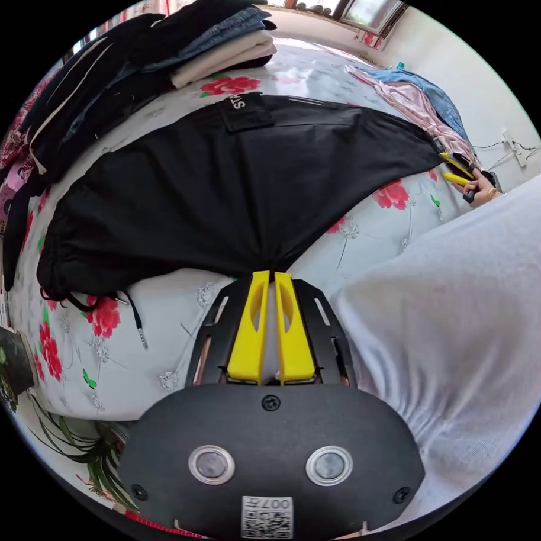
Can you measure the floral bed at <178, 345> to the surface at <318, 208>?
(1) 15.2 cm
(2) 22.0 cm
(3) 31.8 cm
2
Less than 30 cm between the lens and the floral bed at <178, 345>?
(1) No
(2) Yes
2
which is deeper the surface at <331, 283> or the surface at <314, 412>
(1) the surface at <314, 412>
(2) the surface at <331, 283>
2
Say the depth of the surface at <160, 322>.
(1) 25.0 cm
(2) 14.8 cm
2
